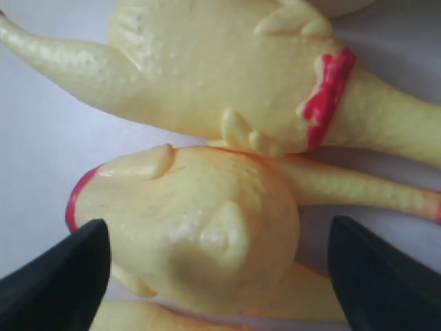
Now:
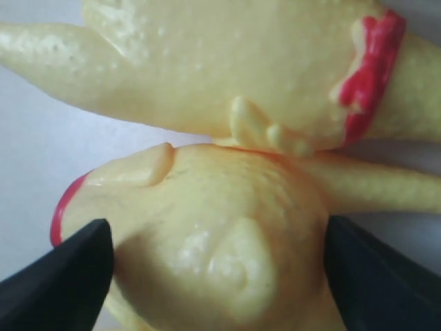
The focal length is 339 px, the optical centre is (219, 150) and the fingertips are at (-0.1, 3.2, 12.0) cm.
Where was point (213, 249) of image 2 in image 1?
[204, 223]
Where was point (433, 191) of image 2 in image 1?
[376, 188]
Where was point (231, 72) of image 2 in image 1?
[224, 89]
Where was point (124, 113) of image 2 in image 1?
[137, 116]
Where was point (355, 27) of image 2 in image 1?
[316, 62]
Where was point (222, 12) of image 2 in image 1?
[220, 43]
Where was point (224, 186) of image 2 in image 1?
[215, 178]
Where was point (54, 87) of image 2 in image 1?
[83, 92]
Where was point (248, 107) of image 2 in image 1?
[235, 117]
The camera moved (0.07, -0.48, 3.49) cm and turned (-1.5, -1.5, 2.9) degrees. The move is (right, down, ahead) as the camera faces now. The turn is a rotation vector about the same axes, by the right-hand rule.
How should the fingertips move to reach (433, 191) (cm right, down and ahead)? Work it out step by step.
In image 1: (376, 188)
Lens distortion: small
With the camera's turn undone = (376, 188) rotated by (1.5, 1.5, -2.9) degrees = (388, 171)
Shift in x = 388 − 433 = -45 px
Pixels from centre = 388 − 219 = 169 px
Depth = (focal length × move right − pixels from centre × move ahead) / shift = (339 × 0.07 − 169 × 3.49) / (-45) = (23.73 − 589.81) / (-45) = -566.08 / (-45) = 12.6 cm
Right of the camera = (x − centre x) × depth / focal length = (433 − 219) × 12.6 / 339 = 8.0 cm
Down from the camera = (y − centre y) × depth / focal length = (191 − 150) × 12.6 / 339 = 1.5 cm
Offset = (right, down, depth) − fingertips = (8.0, 1.5, 12.6) − (-0.1, 3.2, 12.0) = (8.1, -1.7, 0.6) cm
Would closing now pinch that exact spot? no
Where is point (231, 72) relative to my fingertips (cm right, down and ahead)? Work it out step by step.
In image 1: (224, 89)
Lens distortion: small
With the camera's turn undone = (224, 89) rotated by (1.5, 1.5, -2.9) degrees = (230, 79)
Shift in y = 79 − 72 = 7 px, too small to triangulate
Depth by eye ≈ 11.3 cm
Right of the camera = (x − centre x) × depth / focal length = (231 − 219) × 11.3 / 339 = 0.4 cm
Down from the camera = (y − centre y) × depth / focal length = (72 − 150) × 11.3 / 339 = -2.6 cm
Offset = (right, down, depth) − fingertips = (0.4, -2.6, 11.3) − (-0.1, 3.2, 12.0) = (0.5, -5.8, -0.7) cm
Would closing now pinch that exact spot? no
